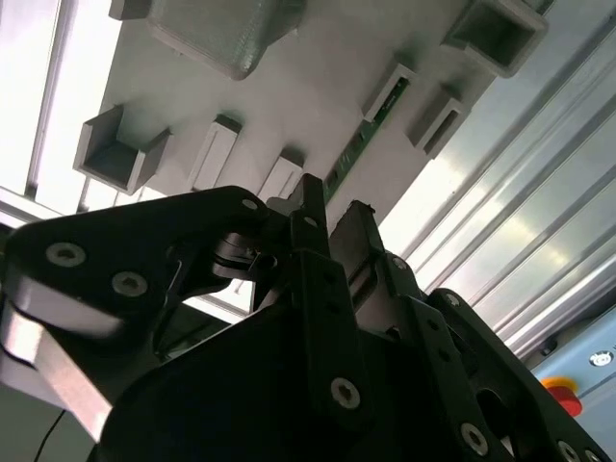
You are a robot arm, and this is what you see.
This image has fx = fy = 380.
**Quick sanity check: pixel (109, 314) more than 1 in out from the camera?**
Yes.

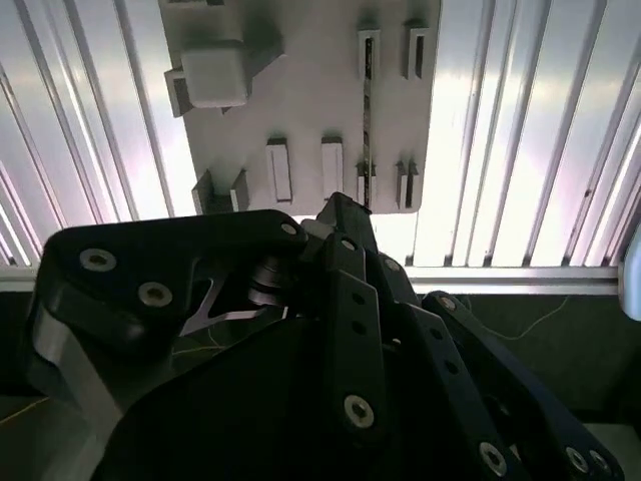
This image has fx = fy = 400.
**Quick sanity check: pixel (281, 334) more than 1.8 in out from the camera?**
Yes.

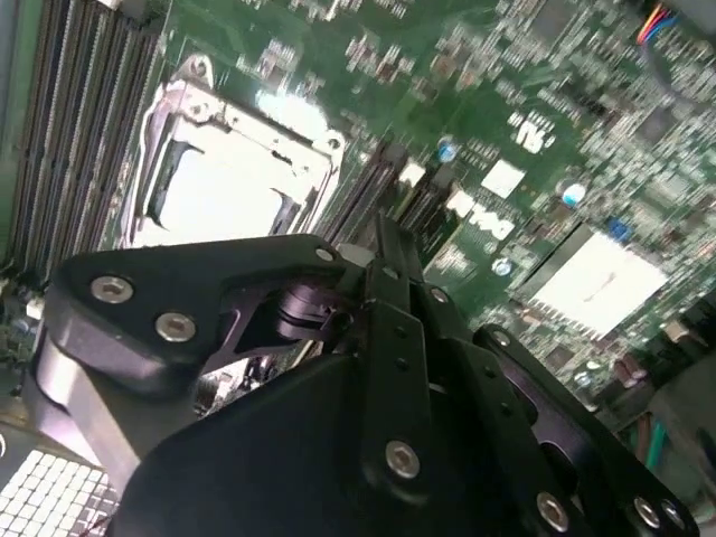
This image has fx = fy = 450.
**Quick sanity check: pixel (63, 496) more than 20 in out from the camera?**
No.

